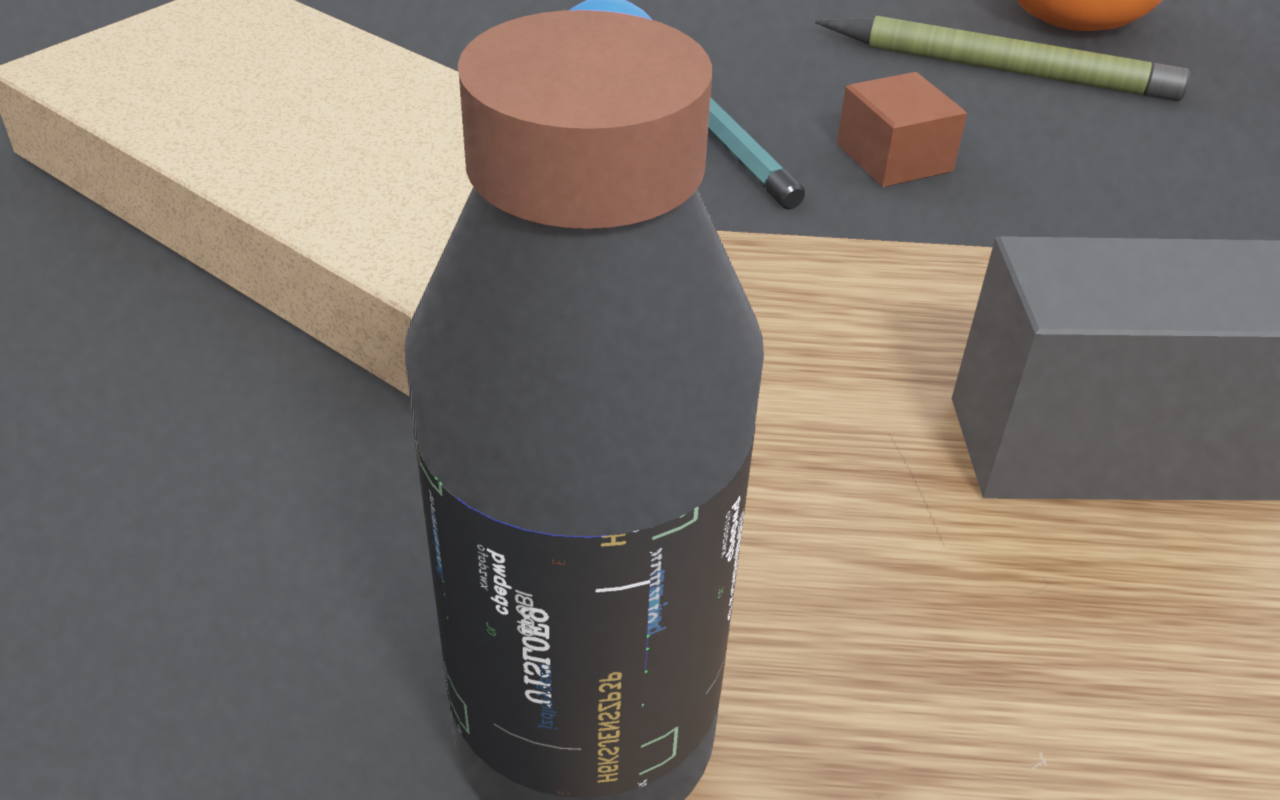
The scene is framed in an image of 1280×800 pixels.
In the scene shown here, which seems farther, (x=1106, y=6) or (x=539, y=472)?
(x=1106, y=6)

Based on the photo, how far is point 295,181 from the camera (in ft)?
1.053

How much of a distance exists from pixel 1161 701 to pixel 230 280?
9.86 inches

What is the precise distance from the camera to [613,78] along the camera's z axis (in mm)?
141

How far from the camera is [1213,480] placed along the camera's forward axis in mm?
278

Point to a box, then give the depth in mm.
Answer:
(261,156), 330 mm

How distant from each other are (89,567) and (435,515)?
12.5 centimetres

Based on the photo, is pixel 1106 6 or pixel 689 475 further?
pixel 1106 6

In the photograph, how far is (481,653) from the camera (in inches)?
7.37

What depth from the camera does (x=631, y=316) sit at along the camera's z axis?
0.148m

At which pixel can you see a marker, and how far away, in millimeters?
[1017, 56], 439 millimeters

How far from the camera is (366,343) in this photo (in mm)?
301

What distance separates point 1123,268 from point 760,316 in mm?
98

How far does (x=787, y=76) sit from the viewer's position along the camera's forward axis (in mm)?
439

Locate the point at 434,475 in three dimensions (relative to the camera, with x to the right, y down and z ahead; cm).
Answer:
(-2.9, 1.1, 16.9)

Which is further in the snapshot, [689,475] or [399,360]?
[399,360]

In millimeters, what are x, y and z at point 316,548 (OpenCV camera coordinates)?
(-71, 33, 267)

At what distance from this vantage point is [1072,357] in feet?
0.828

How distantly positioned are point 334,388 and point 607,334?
17.5 cm
